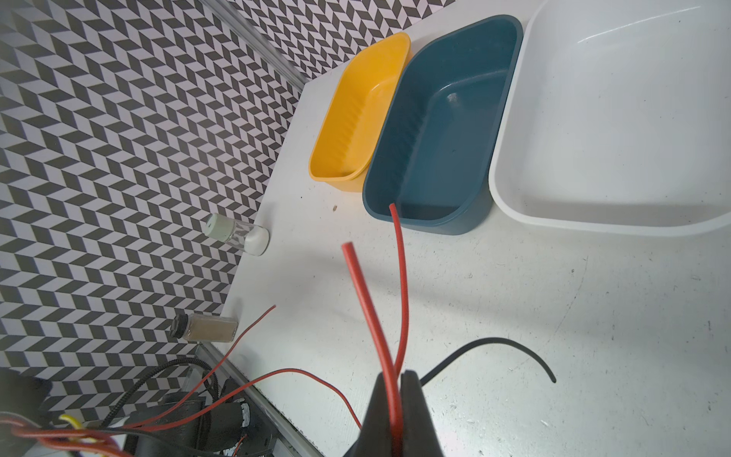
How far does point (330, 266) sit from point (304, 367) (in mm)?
158

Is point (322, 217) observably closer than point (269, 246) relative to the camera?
Yes

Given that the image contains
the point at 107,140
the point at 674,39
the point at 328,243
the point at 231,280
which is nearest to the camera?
the point at 674,39

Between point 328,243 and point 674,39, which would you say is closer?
point 674,39

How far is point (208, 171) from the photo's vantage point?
69.3 centimetres

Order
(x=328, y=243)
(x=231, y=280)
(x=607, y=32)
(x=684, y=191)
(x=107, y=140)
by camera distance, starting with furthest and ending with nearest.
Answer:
1. (x=231, y=280)
2. (x=107, y=140)
3. (x=328, y=243)
4. (x=607, y=32)
5. (x=684, y=191)

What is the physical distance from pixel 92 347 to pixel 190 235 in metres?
0.269

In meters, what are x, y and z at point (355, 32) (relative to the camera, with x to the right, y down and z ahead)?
(-0.020, -0.430, 0.610)

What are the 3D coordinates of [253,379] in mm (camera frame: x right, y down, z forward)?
(-207, 262, 487)

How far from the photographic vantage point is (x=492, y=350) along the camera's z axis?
0.249 metres

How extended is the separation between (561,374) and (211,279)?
2.486ft

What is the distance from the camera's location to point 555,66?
11.23 inches

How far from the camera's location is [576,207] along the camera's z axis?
0.237 metres

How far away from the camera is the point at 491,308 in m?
0.262

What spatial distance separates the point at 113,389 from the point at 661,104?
99.0cm

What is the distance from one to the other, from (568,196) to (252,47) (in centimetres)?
82.8

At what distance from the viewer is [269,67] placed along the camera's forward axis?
0.787 metres

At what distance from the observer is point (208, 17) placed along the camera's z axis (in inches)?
26.68

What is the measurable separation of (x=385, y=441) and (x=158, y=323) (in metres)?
0.774

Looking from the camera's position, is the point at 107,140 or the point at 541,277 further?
the point at 107,140

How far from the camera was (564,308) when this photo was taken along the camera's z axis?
8.61 inches

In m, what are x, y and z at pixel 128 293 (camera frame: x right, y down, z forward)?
(-0.520, 0.134, 0.598)

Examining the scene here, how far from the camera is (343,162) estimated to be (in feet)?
1.732
